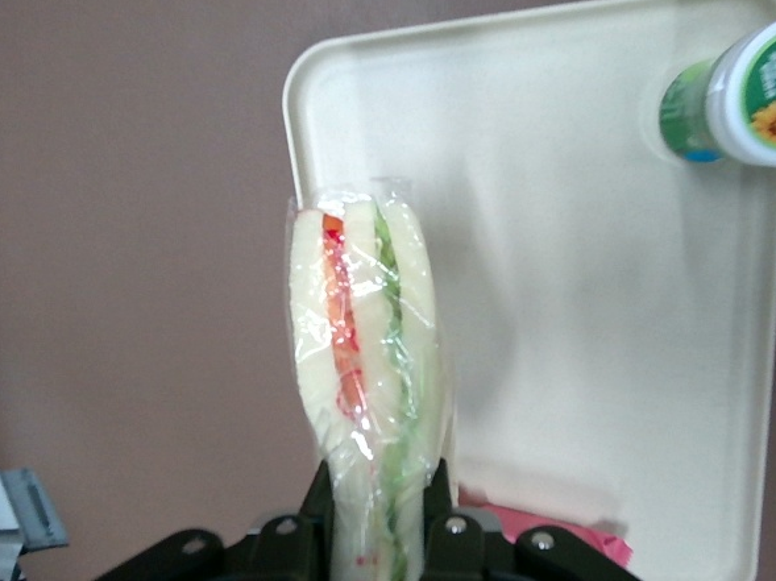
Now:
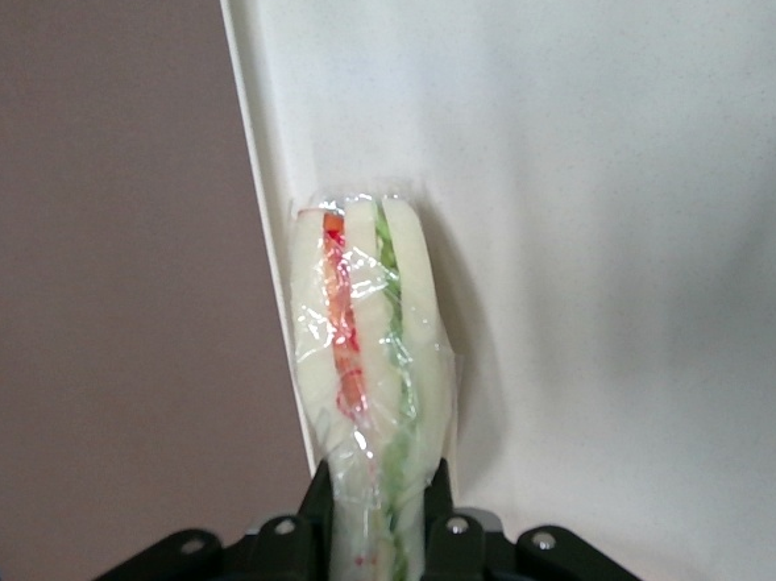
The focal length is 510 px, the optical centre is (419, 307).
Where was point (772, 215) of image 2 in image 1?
[644, 252]
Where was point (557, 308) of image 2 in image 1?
[511, 314]
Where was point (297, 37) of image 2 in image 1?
[333, 132]
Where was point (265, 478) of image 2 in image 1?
[298, 445]
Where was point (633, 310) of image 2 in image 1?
[560, 314]
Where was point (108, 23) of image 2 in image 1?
[196, 117]
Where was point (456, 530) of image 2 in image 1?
on the gripper
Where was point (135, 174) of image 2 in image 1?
[208, 221]
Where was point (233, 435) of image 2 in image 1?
[275, 412]
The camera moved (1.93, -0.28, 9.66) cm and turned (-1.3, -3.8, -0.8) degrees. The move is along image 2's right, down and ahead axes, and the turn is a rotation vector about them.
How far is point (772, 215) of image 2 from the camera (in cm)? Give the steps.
Same point in image 1: (644, 252)
Lens distortion: small
With the camera's turn undone = (644, 252) rotated by (1.3, 3.8, 0.8) degrees = (687, 242)
Shift in x = 687 - 772 = -85 px
Pixels from centre = 687 - 419 = 268 px
Depth = (focal length * move right - pixels from centre * move ahead) / shift = (510 * 1.93 - 268 * 9.66) / (-85) = (984.3 - 2588.88) / (-85) = -1604.58 / (-85) = 18.9 cm
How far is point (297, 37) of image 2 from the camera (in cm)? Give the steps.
Same point in image 1: (333, 132)
Lens distortion: small
With the camera's turn undone = (333, 132) rotated by (1.3, 3.8, 0.8) degrees = (369, 120)
Shift in y = 120 - 37 = 83 px
Pixels from centre = 120 - 307 = -187 px
Depth = (focal length * move down - pixels from centre * move ahead) / shift = (510 * (-0.28) - (-187) * 9.66) / 83 = (-142.8 - (-1806.42)) / 83 = 1663.62 / 83 = 20.0 cm
